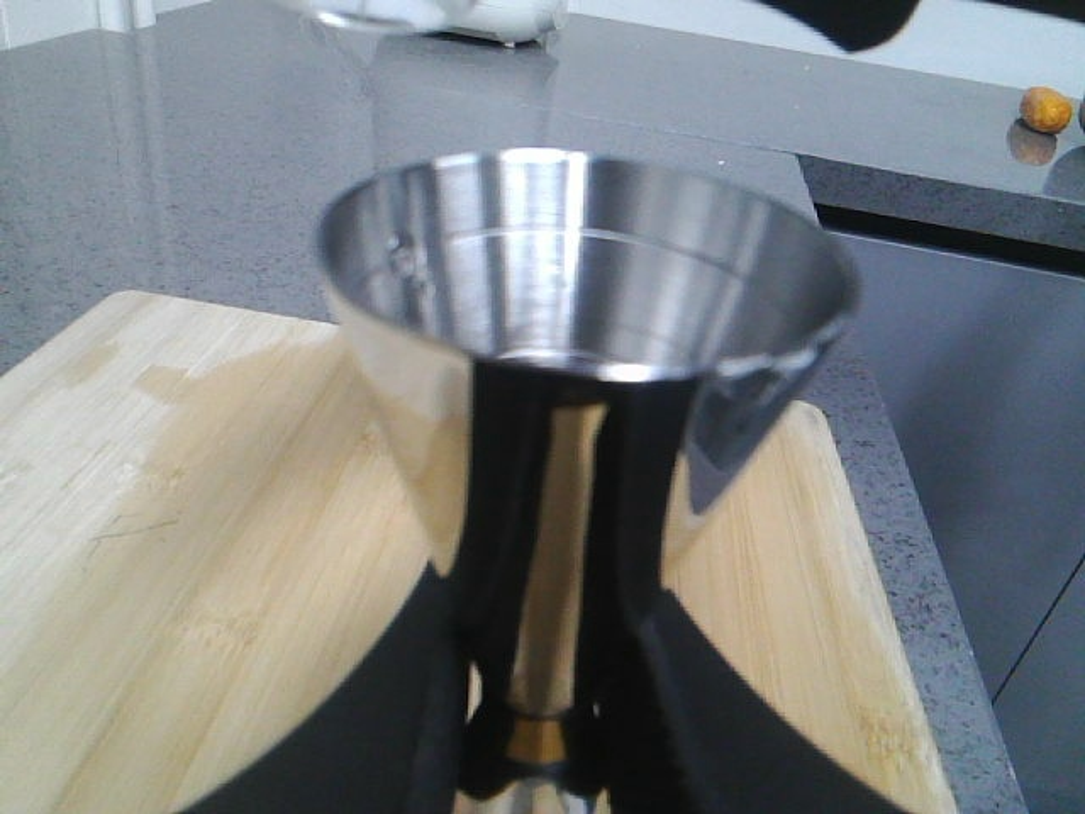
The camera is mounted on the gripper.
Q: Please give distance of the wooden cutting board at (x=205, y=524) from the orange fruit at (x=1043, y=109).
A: Approximately 997 millimeters.
